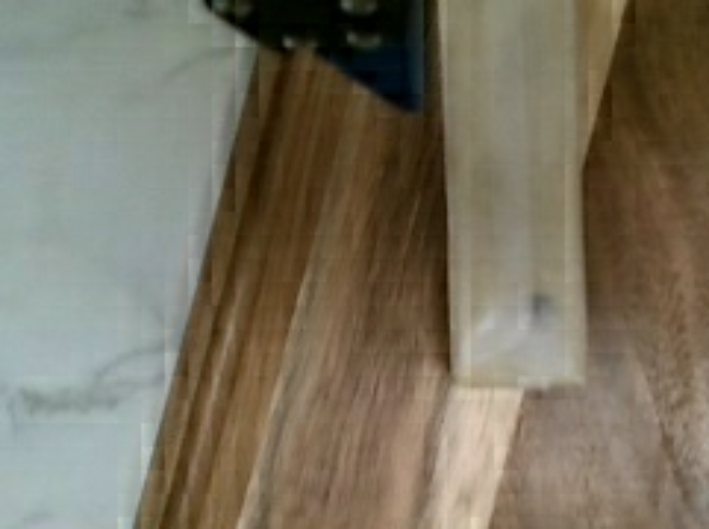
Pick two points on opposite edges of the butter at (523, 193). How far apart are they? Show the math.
Actual size ≈ 3.0 cm
Edges: (448, 193), (581, 193)
Apparent size = 581 − 448 = 133 px
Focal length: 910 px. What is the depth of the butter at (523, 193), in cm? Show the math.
Distance from the camera = focal length × actual size / apparent size = 910 × 3.0 / 133 = 20.5 cm
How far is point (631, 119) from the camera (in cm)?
23.4
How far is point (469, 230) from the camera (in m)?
0.21
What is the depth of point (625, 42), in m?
0.23
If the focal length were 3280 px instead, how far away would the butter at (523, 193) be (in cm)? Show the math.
Distance from the camera = focal length × actual size / apparent size = 3280 × 3.0 / 133 = 74.0 cm
